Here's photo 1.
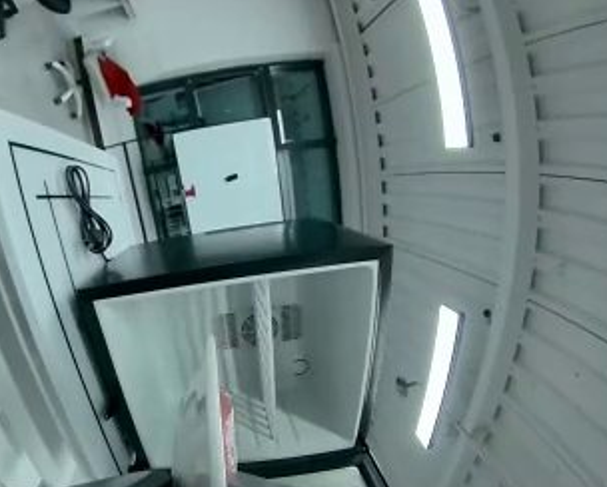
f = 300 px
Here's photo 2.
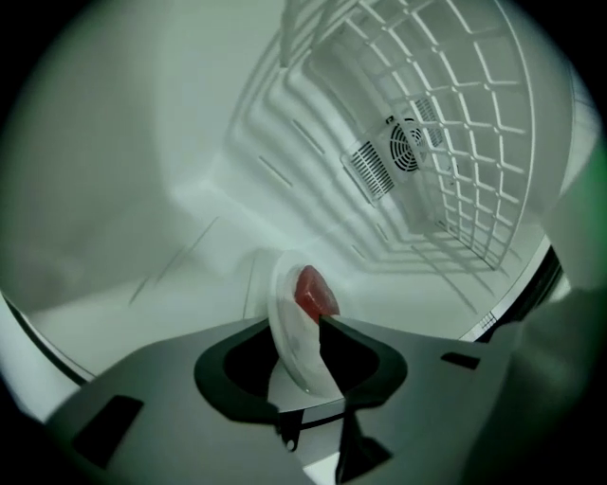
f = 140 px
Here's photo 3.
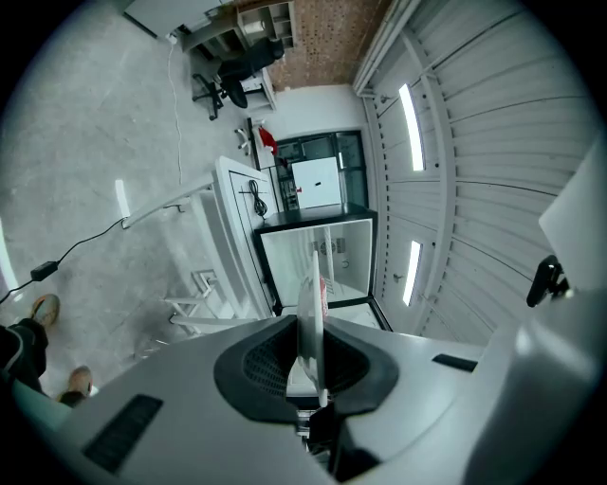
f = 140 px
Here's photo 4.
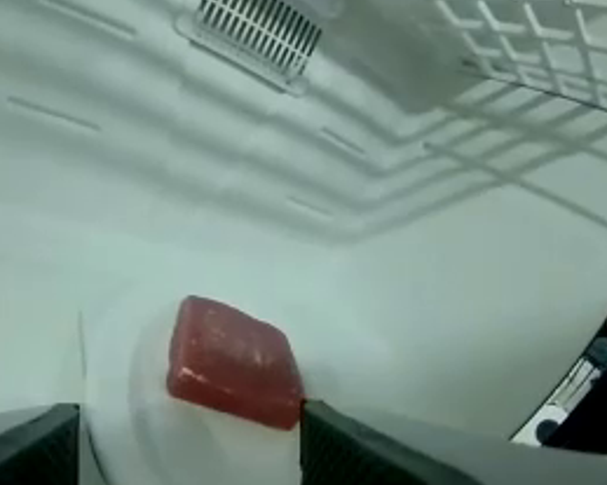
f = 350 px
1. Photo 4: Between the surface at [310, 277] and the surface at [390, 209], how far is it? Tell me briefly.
Around 0.1 m.
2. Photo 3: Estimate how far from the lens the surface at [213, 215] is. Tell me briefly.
Estimated at 0.6 m.
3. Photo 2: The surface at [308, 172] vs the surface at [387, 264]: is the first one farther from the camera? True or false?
false
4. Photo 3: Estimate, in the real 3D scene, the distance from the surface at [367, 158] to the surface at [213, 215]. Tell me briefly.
Roughly 3.7 m in a straight line.
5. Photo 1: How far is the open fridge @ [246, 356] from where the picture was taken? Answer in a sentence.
That's 0.7 m.
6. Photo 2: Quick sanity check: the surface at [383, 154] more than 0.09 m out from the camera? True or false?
true
